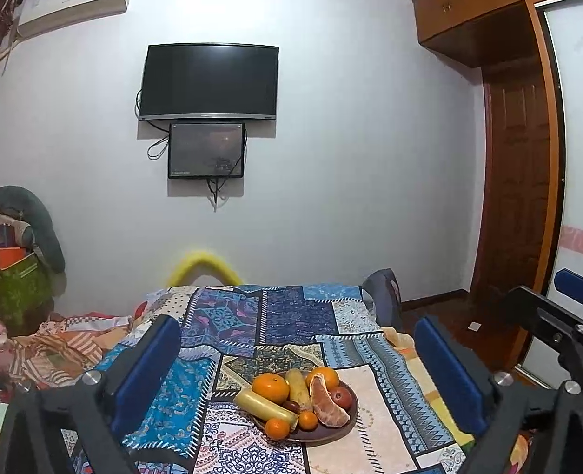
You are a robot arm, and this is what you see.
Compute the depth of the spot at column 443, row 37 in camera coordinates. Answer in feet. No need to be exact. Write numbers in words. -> five feet
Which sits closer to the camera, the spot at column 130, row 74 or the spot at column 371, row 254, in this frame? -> the spot at column 130, row 74
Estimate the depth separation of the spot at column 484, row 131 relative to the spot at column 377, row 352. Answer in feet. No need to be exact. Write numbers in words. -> four feet
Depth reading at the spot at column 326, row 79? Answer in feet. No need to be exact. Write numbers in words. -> five feet
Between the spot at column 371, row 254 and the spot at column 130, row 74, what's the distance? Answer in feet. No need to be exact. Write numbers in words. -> six feet
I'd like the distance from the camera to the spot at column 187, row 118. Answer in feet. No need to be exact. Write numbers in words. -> four feet
